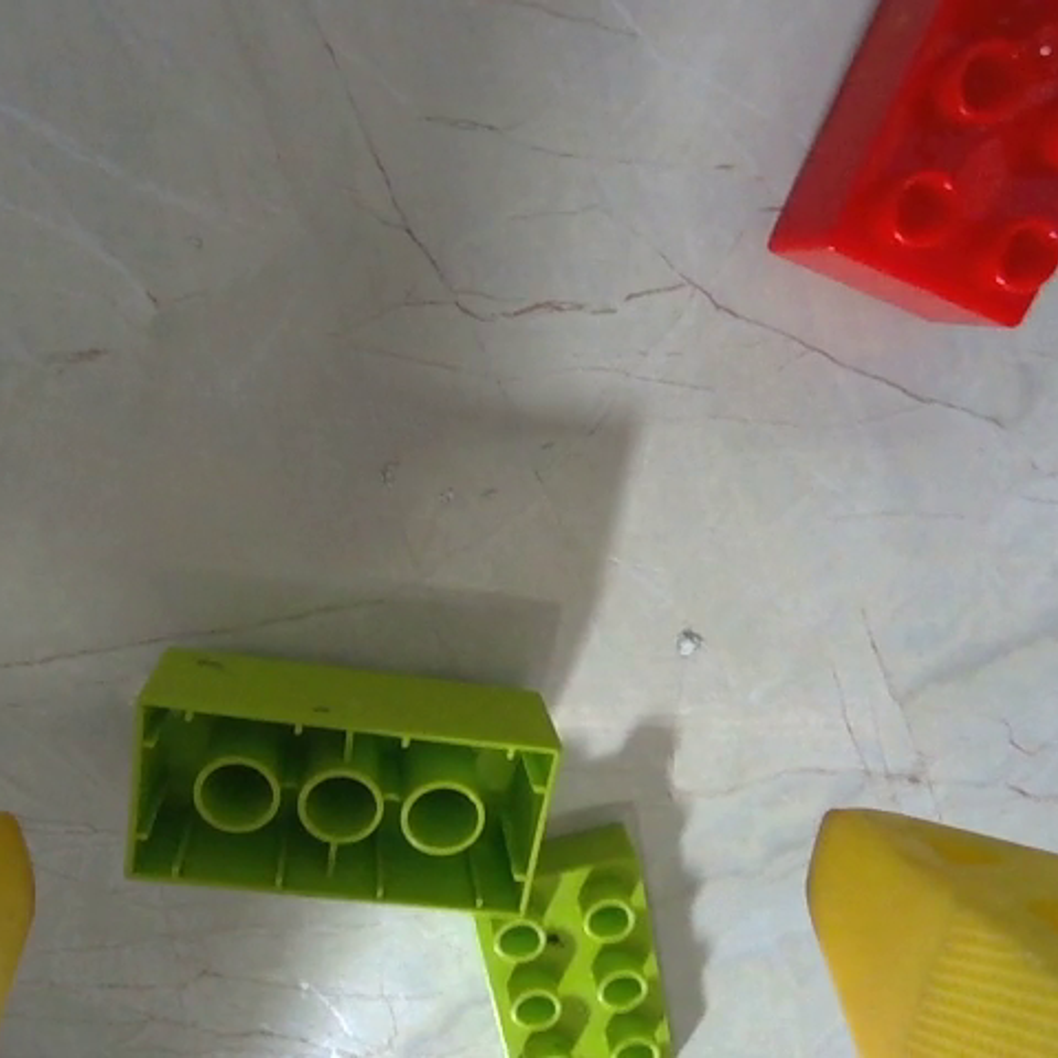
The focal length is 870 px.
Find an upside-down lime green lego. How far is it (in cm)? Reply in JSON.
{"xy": [347, 783], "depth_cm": 13.9}
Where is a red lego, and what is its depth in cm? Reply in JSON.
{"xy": [964, 144], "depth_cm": 11.0}
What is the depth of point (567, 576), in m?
0.147
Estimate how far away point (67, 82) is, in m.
0.122
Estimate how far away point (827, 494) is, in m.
0.145
